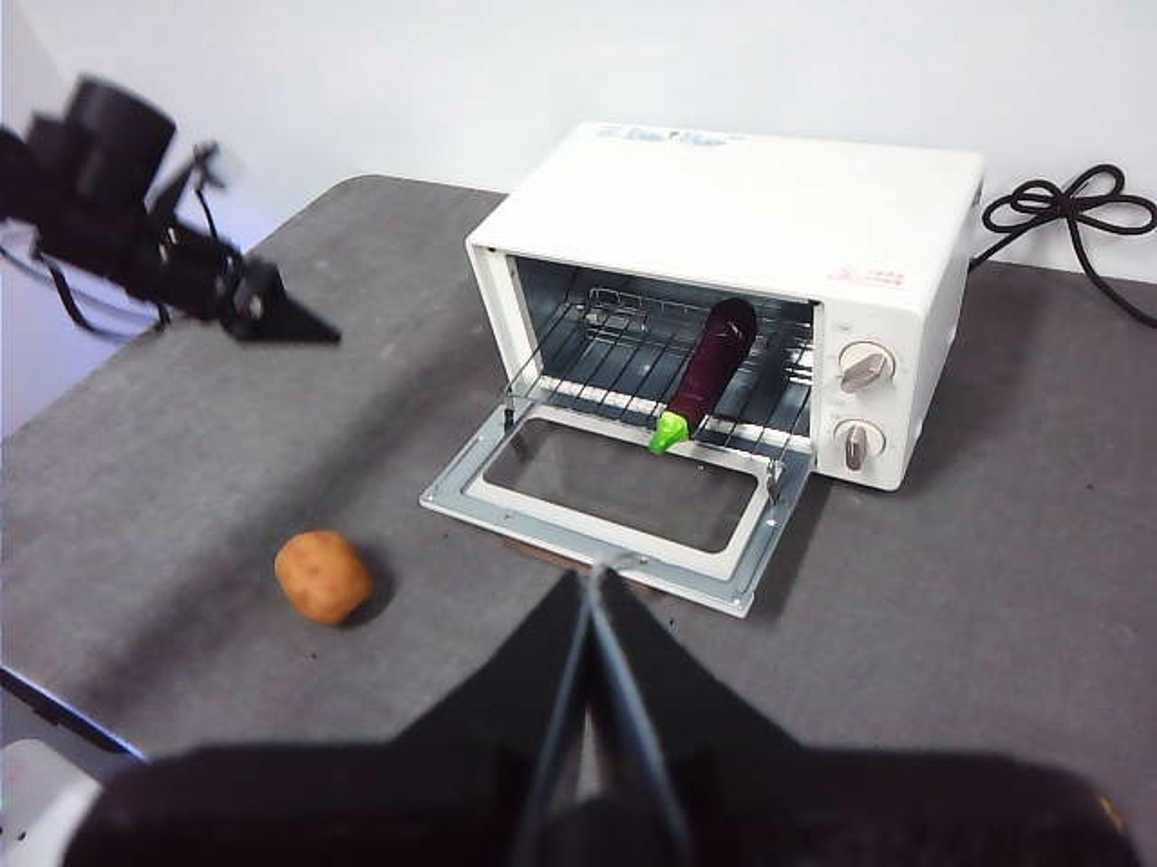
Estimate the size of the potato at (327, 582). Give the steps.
True span ≈ 7.6 cm
Endpoints: (296, 536), (348, 613)
Span in the image = √((348 − 296)² + (613 − 536)²) = 93 px
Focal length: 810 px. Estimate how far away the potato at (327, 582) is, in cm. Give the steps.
Depth = focal length × true span / span in the image = 810 × 7.6 / 93 = 66.2 cm
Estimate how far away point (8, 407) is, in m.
1.475
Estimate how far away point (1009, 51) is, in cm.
72.1
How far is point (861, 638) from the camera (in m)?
0.584
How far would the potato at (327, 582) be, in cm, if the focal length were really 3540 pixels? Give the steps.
Depth = focal length × true span / span in the image = 3540 × 7.6 / 93 = 289.3 cm
